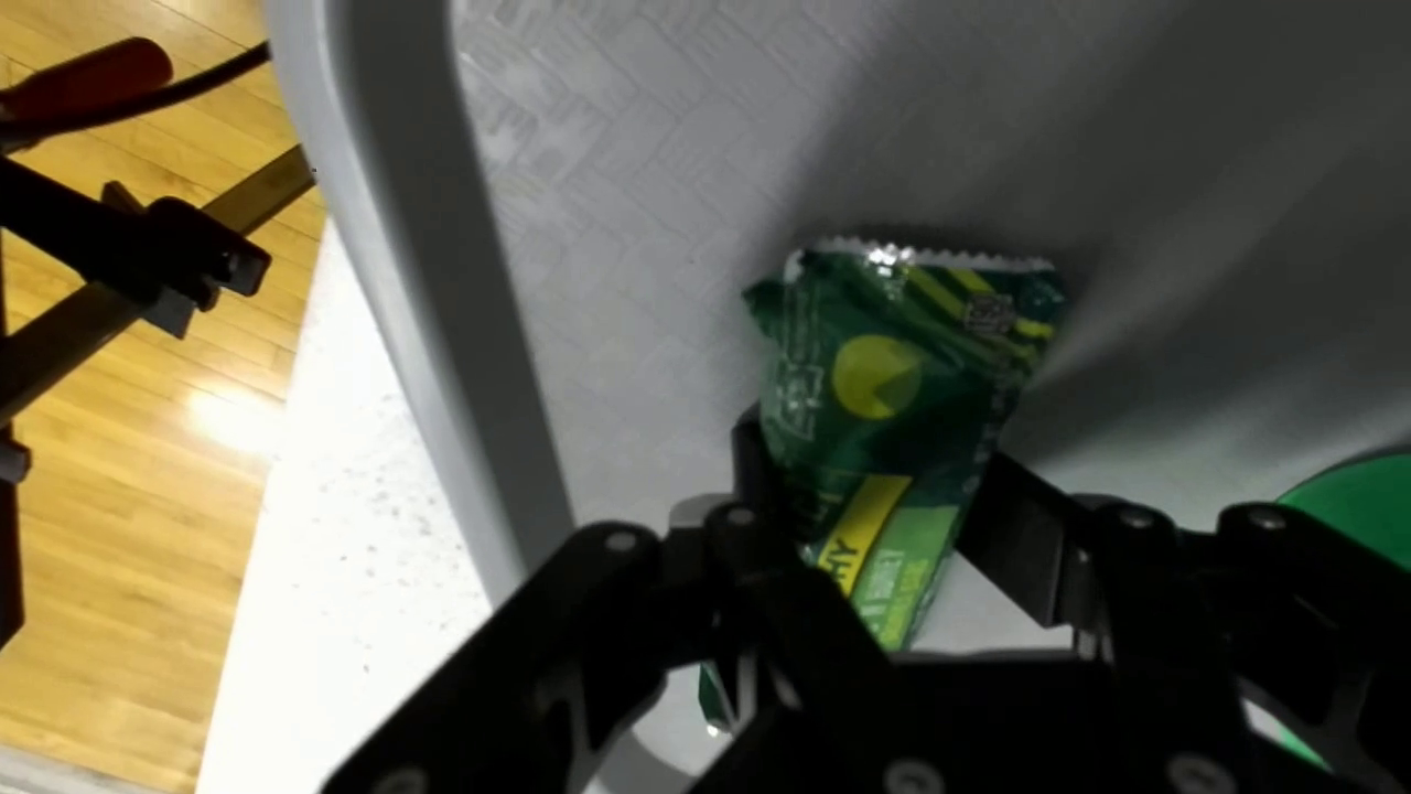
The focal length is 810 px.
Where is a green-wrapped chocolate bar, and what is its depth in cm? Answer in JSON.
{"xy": [908, 329], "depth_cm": 13.4}
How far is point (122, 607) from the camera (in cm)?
200.9
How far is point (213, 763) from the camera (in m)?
0.311
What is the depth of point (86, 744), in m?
2.498
